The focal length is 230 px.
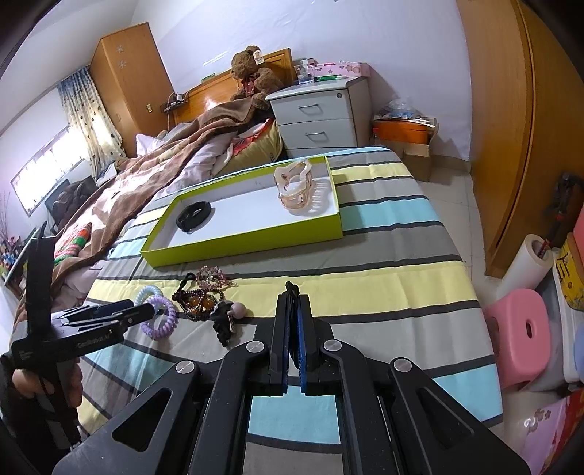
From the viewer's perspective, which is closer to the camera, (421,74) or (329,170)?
(329,170)

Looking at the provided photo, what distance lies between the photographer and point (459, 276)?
160 millimetres

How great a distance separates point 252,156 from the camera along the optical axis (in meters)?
0.970

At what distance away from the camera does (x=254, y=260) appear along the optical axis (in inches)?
9.69

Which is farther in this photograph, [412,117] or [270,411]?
[412,117]

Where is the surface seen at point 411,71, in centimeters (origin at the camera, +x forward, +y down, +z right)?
(81.3, -95.3, 66.3)

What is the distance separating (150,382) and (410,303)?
0.256 m

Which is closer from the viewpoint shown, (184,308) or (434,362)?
(434,362)

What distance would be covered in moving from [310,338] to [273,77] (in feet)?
4.329

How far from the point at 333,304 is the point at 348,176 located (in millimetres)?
213

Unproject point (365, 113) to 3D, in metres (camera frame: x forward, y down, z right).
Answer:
(0.978, -0.686, 0.392)

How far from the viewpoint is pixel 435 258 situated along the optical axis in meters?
0.182

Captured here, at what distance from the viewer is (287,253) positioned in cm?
24.1

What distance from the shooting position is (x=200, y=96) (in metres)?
1.533

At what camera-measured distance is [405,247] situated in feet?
0.664

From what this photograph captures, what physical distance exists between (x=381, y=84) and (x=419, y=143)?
0.428 meters

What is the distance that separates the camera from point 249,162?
964 millimetres

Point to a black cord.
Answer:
(291, 287)
